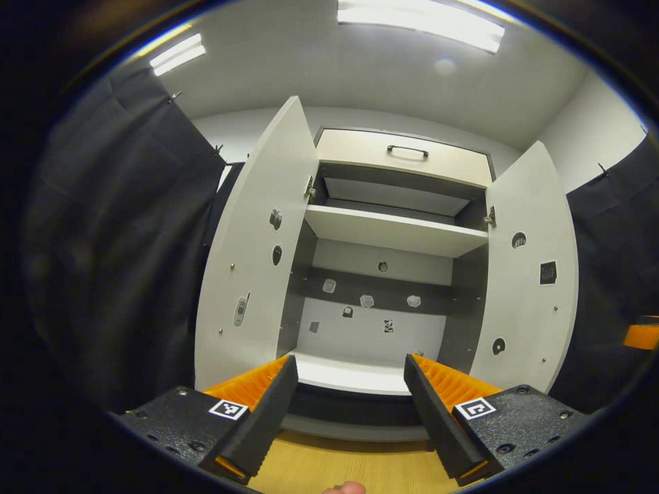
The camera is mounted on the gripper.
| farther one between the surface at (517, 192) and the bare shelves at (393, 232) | bare shelves at (393, 232) |
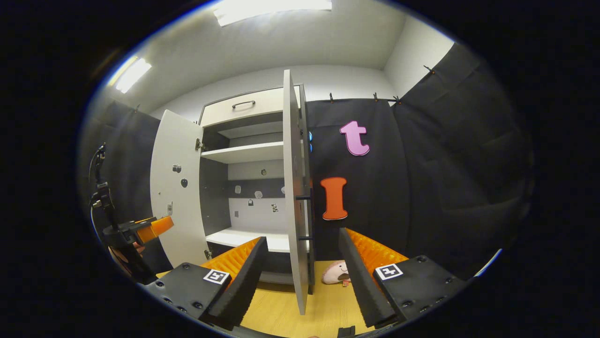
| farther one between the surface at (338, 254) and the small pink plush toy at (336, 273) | surface at (338, 254) |
